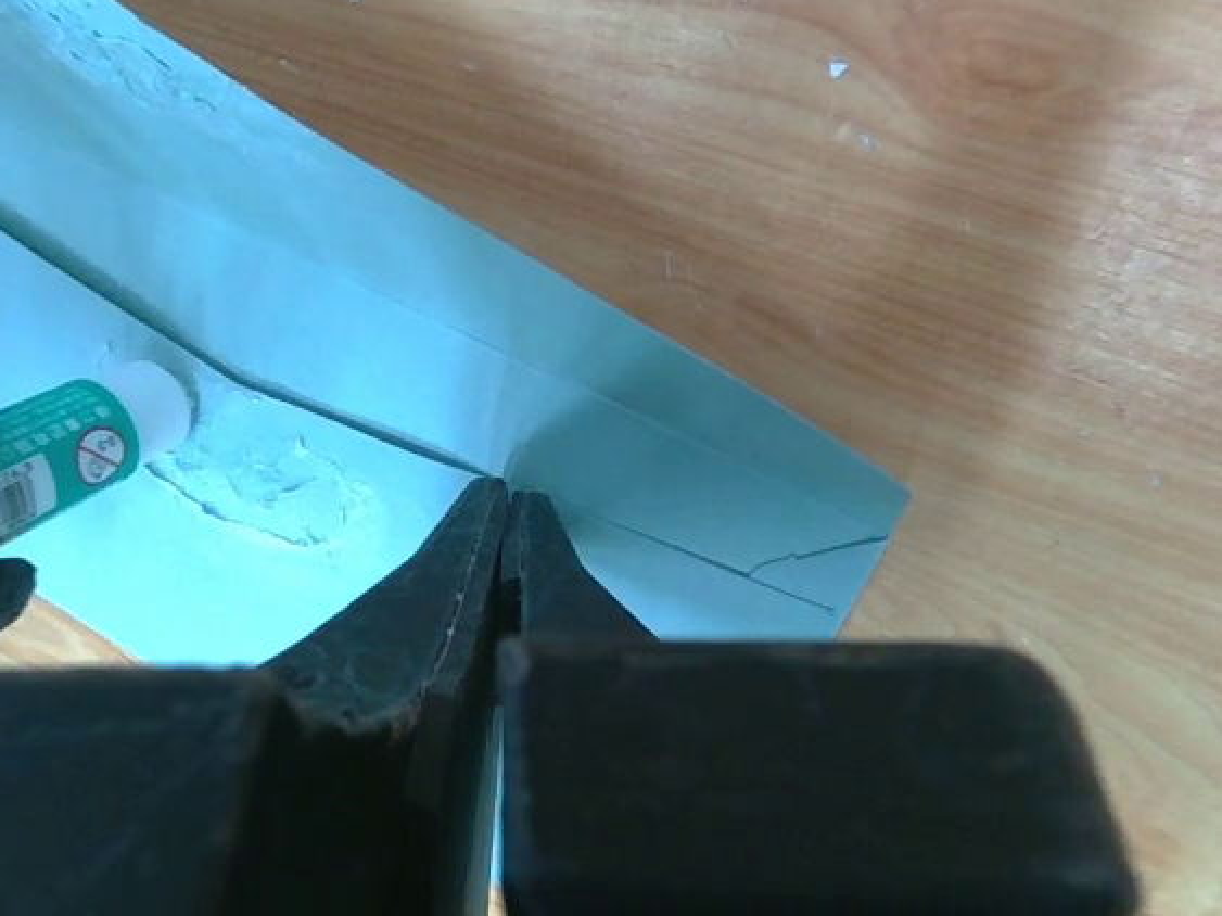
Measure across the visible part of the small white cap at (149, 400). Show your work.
Real size: about 1.8 cm
Endpoints: (129, 362), (175, 446)
Apparent size = sqrt((175 - 129)^2 + (446 - 362)^2) = 96 px
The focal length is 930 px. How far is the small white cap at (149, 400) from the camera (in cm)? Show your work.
Depth = focal length * real size / apparent size = 930 * 1.8 / 96 = 17.4 cm
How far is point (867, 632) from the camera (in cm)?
13.4
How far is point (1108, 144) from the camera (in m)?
0.101
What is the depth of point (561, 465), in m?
0.147
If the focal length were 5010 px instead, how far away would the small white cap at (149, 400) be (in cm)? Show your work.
Depth = focal length * real size / apparent size = 5010 * 1.8 / 96 = 93.9 cm
